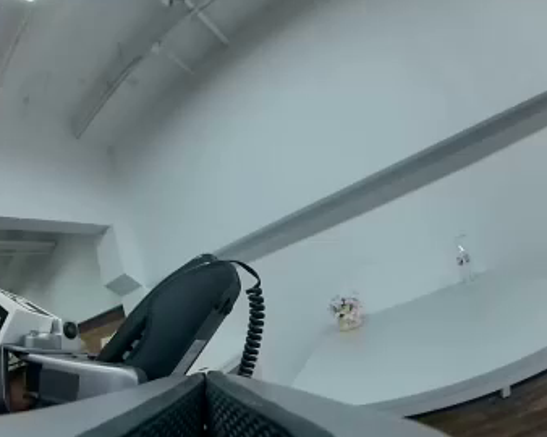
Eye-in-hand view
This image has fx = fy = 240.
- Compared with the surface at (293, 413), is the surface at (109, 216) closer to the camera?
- nope
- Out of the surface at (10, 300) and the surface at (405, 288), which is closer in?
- the surface at (10, 300)
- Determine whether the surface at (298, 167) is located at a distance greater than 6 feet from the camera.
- nope
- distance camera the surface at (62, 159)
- 5.4 feet
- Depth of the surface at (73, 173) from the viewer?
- 5.6 feet
